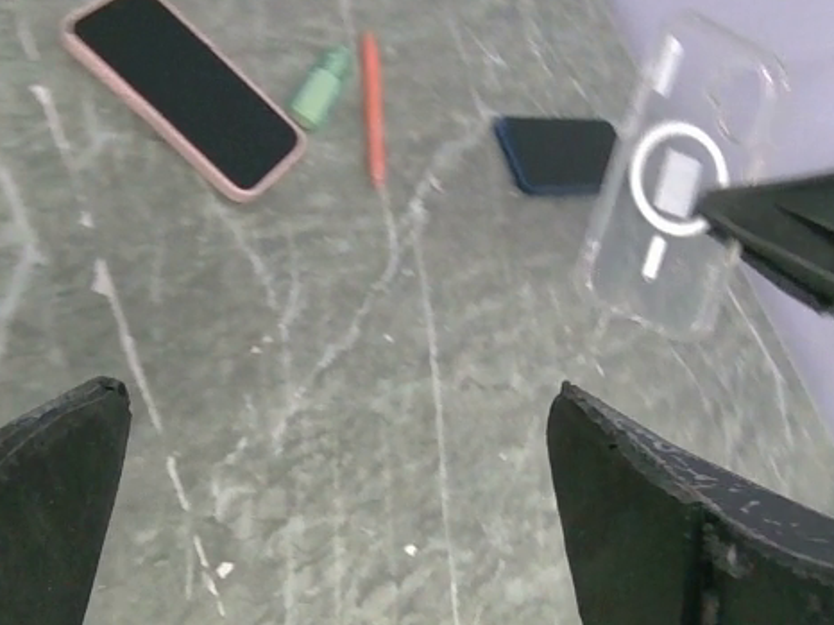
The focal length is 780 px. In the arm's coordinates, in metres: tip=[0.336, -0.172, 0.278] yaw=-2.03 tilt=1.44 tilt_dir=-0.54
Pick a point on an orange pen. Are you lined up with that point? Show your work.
Orange pen: pixel (373, 108)
Spot straight below the gripper: (67, 594)
Gap right in the picture: about 0.142 m
Gap up in the picture: about 0.345 m
Picture right, in the arm's axes = (cos(yaw), sin(yaw)) = (cos(-2.03), sin(-2.03)) = (-0.443, -0.896)
Picture up, in the arm's axes = (-sin(yaw), cos(yaw)) = (0.896, -0.443)
Move = gap right * picture right + gap up * picture up = 0.142 * (-0.443, -0.896) + 0.345 * (0.896, -0.443) = (0.246, -0.280) m
Goal = tip + move = (0.336, -0.172) + (0.246, -0.280) = (0.582, -0.452) m
Length of the move = sqrt(0.246^2 + (-0.280)^2) = 0.373 m
Lined up (within 0.02 m)? 0.373 >= 0.02, so no
